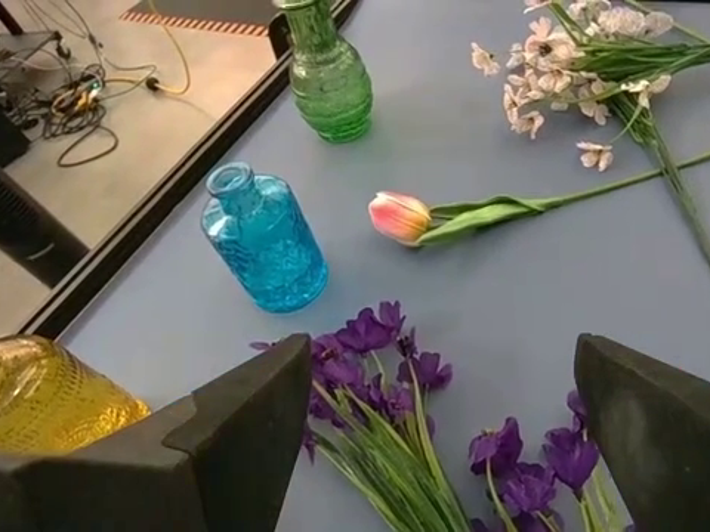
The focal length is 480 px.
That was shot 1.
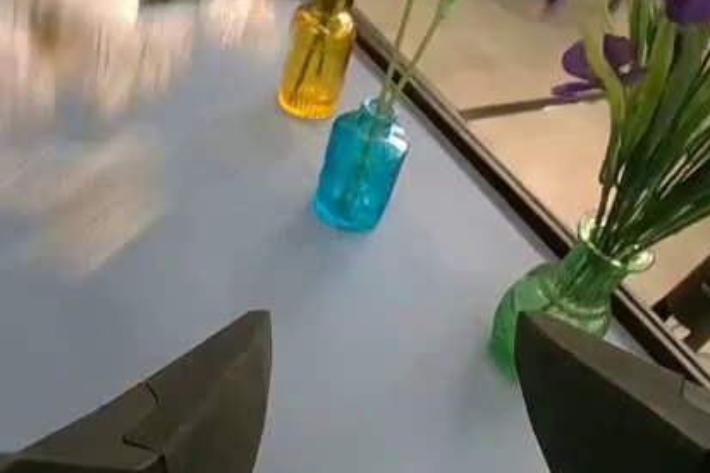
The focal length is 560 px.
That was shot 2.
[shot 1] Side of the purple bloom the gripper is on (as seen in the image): left
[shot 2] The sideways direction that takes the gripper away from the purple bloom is left.
